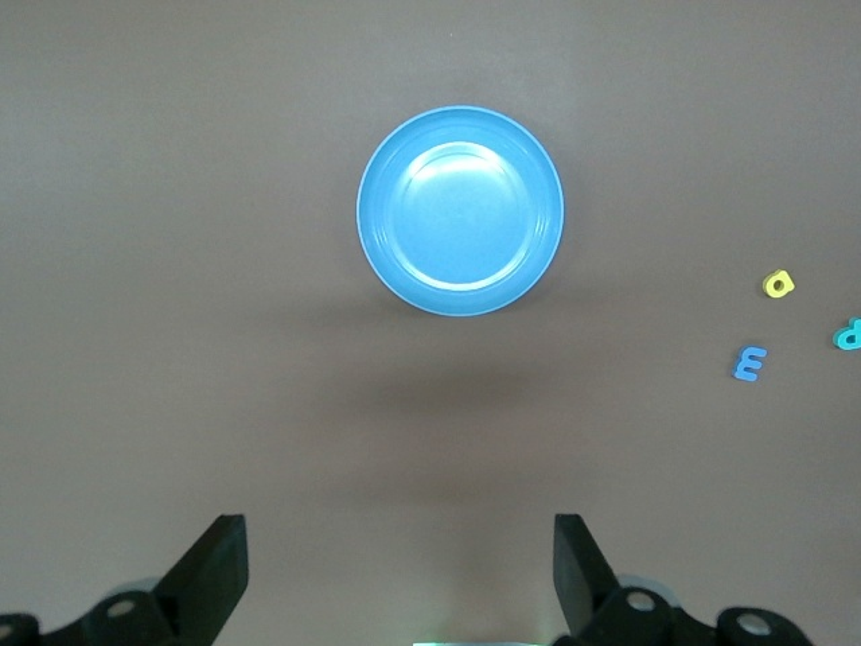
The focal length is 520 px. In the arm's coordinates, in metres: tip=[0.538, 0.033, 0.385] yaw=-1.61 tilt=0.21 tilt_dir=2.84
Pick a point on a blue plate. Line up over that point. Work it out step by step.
Blue plate: at (460, 210)
Going straight down, the gripper lands at: (444, 282)
Error right in the picture: about 0.017 m
Error up in the picture: about 0.071 m
Picture right, in the arm's axes = (cos(yaw), sin(yaw)) = (cos(-1.61), sin(-1.61)) = (-0.039, -0.999)
Picture up, in the arm's axes = (-sin(yaw), cos(yaw)) = (0.999, -0.039)
Move = error right * picture right + error up * picture up = 0.017 * (-0.039, -0.999) + 0.071 * (0.999, -0.039) = (0.070, -0.020) m
New position = tip + move = (0.538, 0.033) + (0.070, -0.020) = (0.608, 0.013) m
Distance to move = sqrt(0.070^2 + (-0.020)^2) = 0.073 m
Already lined up (within 0.02 m)? 0.073 >= 0.02, so no
